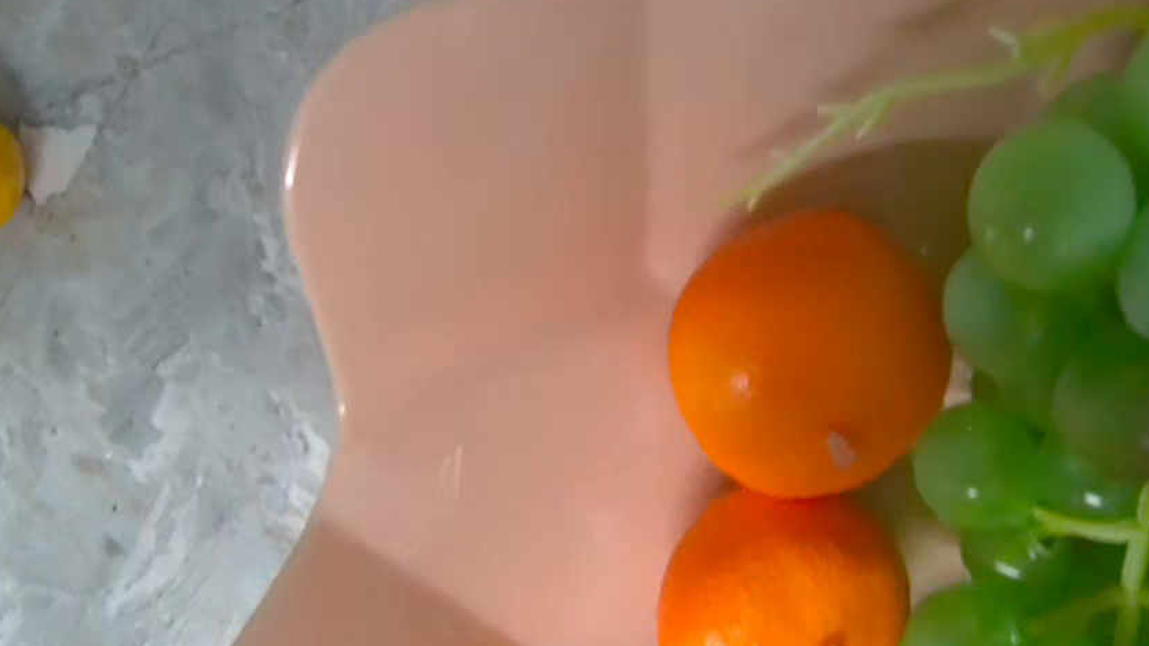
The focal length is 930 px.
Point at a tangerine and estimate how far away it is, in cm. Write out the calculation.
Position in the image: (807, 351)
Edge pixels: (686, 423), (932, 284)
Size in pixels = sqrt((932 - 686)^2 + (423 - 284)^2) = 283 px
Physical size: about 4.0 cm
Distance = focal length * physical size / size in pixels = 930 * 4.0 / 283 = 13.1 cm
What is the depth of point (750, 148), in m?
0.14
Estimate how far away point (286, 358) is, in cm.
19.3
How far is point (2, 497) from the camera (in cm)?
20.8
